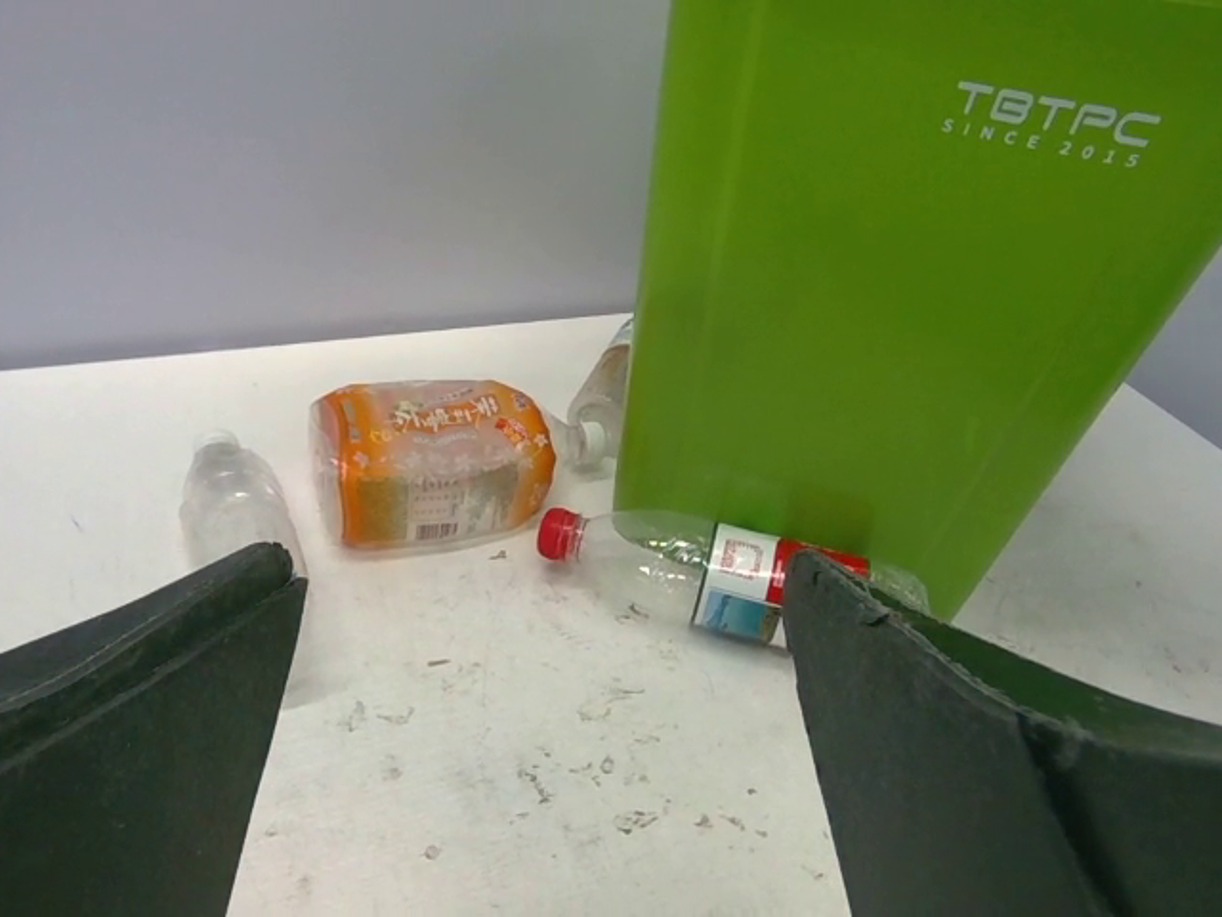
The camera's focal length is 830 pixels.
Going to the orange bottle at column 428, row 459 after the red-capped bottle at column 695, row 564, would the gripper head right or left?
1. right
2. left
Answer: 2
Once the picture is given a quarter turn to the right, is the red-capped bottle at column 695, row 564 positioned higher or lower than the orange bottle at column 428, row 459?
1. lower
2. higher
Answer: 1
